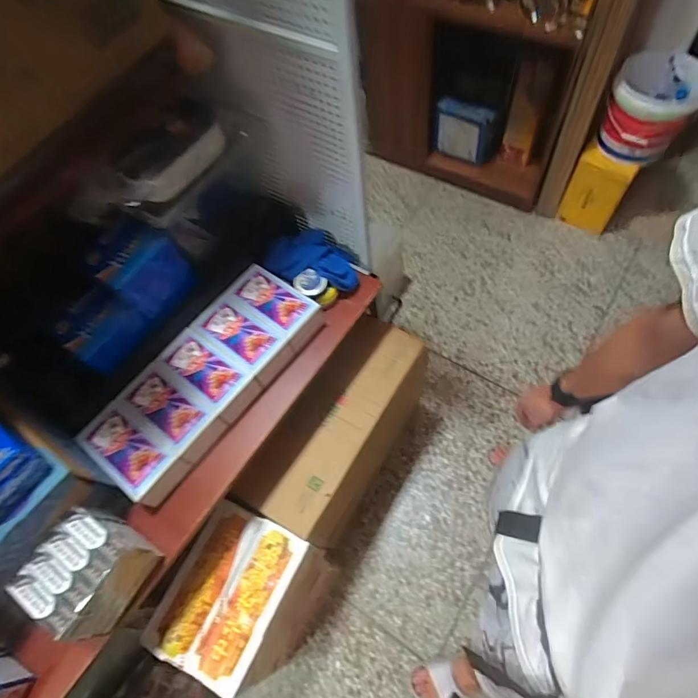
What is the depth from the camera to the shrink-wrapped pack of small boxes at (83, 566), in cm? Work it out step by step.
Edge pixels: (123, 520), (38, 624)
Physical span parallel to the image plane ≈ 21.8 cm
Span in pixels = sqrt((123 - 38)^2 + (624 - 520)^2) = 134 px
Focal length ≈ 450 px
Depth = focal length * physical span / span in pixels = 450 * 21.8 / 134 = 73.2 cm
